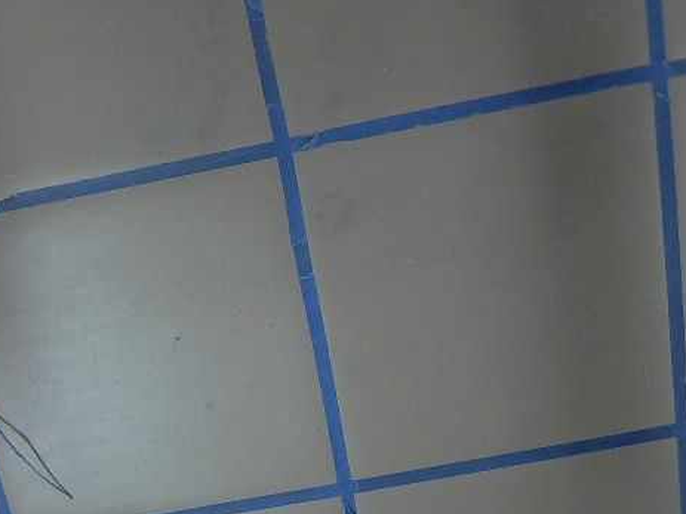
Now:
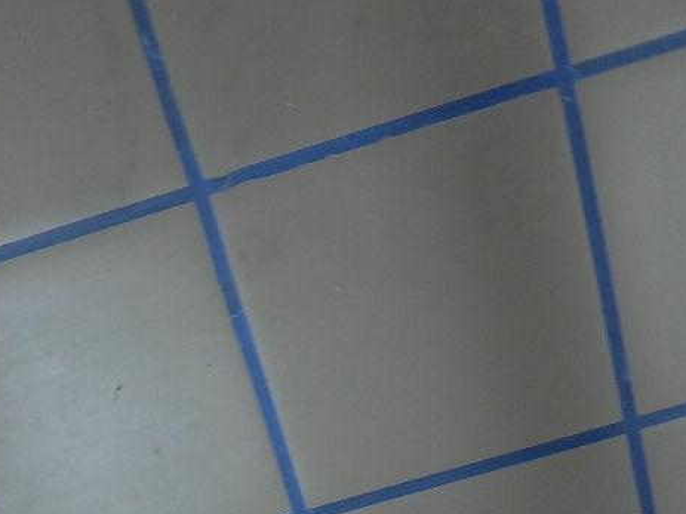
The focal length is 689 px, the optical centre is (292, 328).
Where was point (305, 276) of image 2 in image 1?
[379, 244]
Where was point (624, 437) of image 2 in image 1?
[674, 440]
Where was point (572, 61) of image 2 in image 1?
[668, 58]
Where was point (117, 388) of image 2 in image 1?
[176, 339]
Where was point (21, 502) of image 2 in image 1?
[64, 445]
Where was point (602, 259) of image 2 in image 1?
[675, 259]
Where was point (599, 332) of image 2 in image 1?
[663, 331]
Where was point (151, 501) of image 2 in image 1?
[196, 456]
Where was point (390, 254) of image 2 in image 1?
[466, 231]
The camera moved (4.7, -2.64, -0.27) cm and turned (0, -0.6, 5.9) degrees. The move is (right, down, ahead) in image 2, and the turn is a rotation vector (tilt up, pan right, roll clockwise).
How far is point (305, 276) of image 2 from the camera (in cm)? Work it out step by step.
Same point in image 1: (379, 244)
Lens distortion: small
Without the rotation = (379, 244) rotated by (0, 0.6, -5.9) degrees = (377, 235)
Shift in x = 377 - 305 = 72 px
Pixels from centre = 377 - 292 = 85 px
Depth = (focal length * move right - pixels from centre * move ahead) / shift = (689 * 4.7 - 85 * (-0.27)) / 72 = (3238.3 - (-22.95)) / 72 = 3261.25 / 72 = 45.3 cm
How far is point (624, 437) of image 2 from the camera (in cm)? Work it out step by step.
Same point in image 1: (674, 440)
Lens distortion: small
Without the rotation = (674, 440) rotated by (0, 0.6, -5.9) degrees = (693, 400)
Shift in x = 693 - 624 = 69 px
Pixels from centre = 693 - 292 = 401 px
Depth = (focal length * move right - pixels from centre * move ahead) / shift = (689 * 4.7 - 401 * (-0.27)) / 69 = (3238.3 - (-108.27)) / 69 = 3346.57 / 69 = 48.5 cm
